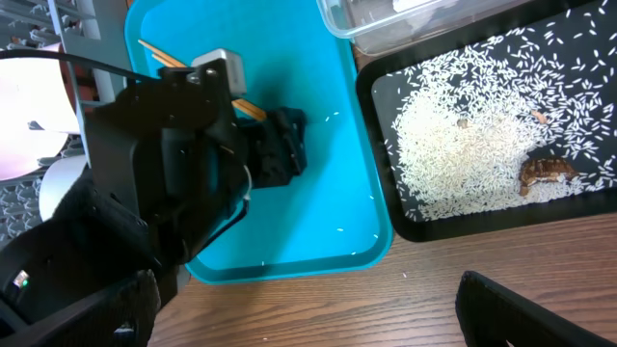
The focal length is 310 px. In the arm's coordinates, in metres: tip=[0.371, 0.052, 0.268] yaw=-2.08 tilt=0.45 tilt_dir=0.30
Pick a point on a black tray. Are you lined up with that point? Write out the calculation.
Black tray: pixel (590, 203)
Going straight down, the gripper lands at: (385, 176)
Offset right in the image: about 0.180 m
Offset up in the image: about -0.015 m
Image right, in the arm's axes = (cos(yaw), sin(yaw)) = (cos(-2.08), sin(-2.08)) = (-0.487, -0.873)
Image up, in the arm's axes = (-sin(yaw), cos(yaw)) = (0.873, -0.487)
Move = offset right * image right + offset up * image up = 0.180 * (-0.487, -0.873) + (-0.015) * (0.873, -0.487) = (-0.101, -0.150) m
Goal = tip + move = (0.371, 0.052) + (-0.101, -0.150) = (0.270, -0.098) m
Length of the move = sqrt((-0.101)^2 + (-0.150)^2) = 0.181 m
Lined up (within 0.02 m)? 0.181 >= 0.02, so no
